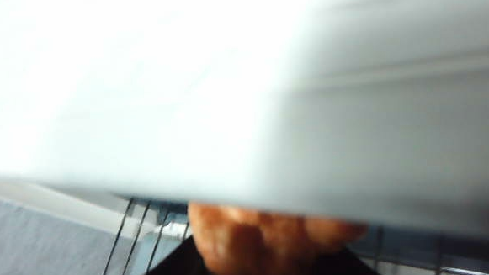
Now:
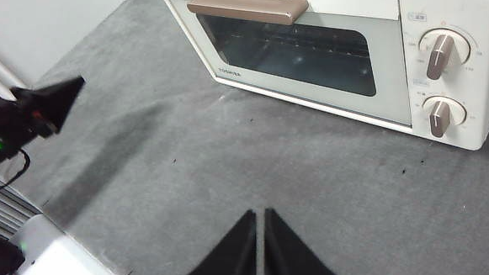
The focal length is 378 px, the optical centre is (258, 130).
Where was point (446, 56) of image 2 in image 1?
out of view
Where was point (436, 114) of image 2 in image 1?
out of view
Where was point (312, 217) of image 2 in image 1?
out of view
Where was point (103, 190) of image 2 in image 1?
out of view
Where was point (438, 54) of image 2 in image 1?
out of view
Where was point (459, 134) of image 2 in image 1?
out of view
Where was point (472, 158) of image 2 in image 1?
out of view
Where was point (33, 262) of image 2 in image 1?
out of view
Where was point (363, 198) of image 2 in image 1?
out of view
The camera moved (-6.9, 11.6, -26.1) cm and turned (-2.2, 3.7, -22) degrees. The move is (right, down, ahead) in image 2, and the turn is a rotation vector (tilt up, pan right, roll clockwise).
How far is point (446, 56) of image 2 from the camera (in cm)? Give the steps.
Same point in image 1: out of view, so can't triangulate
Depth ≈ 27.7 cm
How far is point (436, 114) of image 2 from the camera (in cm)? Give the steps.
Same point in image 1: out of view, so can't triangulate
Depth ≈ 32.8 cm
